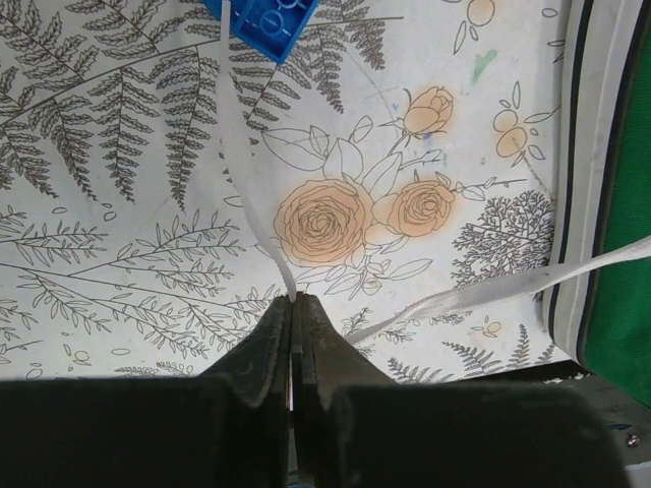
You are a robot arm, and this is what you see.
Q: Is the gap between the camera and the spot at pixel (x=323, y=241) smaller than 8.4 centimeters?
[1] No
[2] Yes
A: [1]
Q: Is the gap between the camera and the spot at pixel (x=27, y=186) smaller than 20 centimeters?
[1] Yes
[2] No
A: [1]
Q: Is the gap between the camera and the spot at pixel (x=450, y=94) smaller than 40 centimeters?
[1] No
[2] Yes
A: [2]
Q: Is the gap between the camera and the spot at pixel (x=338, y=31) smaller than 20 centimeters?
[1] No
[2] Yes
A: [2]
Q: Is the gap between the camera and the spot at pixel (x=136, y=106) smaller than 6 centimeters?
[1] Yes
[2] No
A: [2]
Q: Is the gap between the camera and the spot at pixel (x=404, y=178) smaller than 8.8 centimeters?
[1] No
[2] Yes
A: [1]
